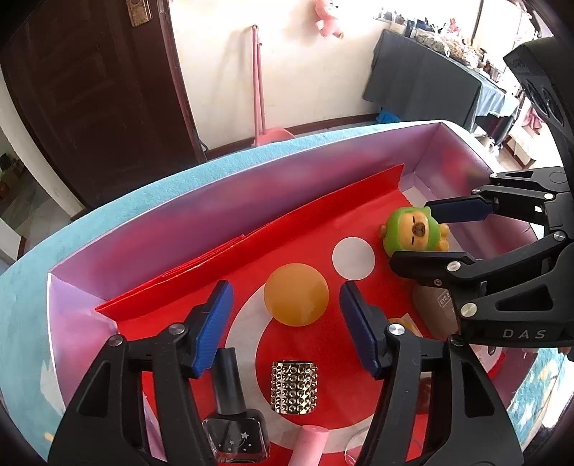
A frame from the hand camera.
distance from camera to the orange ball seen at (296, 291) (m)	0.12
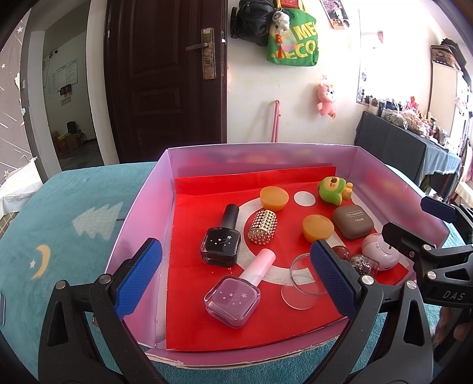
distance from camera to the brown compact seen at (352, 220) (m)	0.18
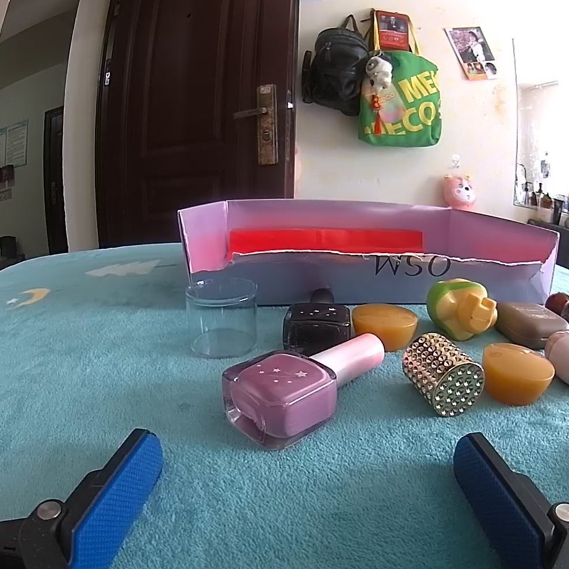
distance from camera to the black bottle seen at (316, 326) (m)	0.17
